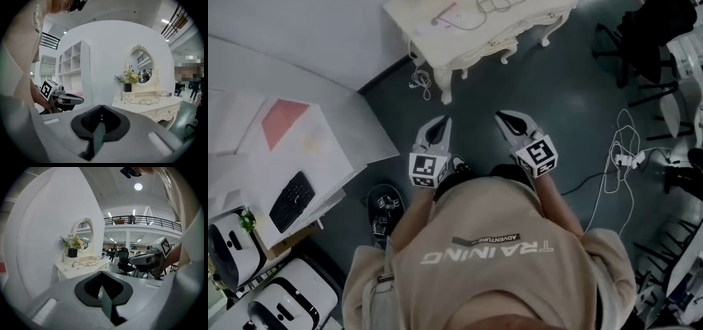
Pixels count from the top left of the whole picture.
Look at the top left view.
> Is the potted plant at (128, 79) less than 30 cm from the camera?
no
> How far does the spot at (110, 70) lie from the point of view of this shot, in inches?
34.7 in
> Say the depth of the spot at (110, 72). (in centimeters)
88.2 cm
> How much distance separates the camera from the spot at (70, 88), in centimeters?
127.0 cm
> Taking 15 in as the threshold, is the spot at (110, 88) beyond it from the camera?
yes
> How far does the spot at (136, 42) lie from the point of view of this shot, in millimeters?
659 mm
